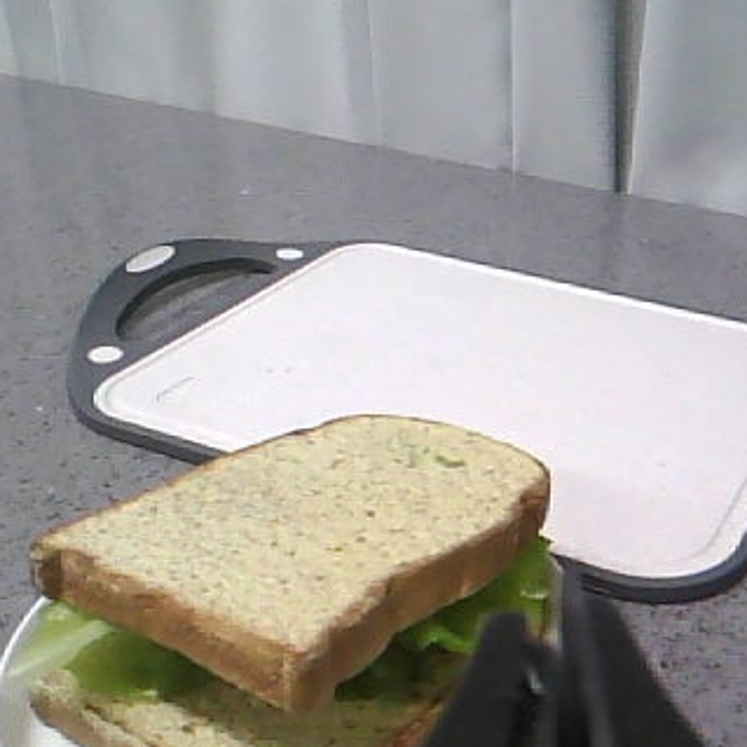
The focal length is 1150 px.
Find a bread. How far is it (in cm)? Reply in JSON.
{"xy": [282, 560], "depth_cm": 33.1}
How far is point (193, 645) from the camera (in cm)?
31.0
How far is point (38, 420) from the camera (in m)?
0.522
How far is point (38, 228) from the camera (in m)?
0.719
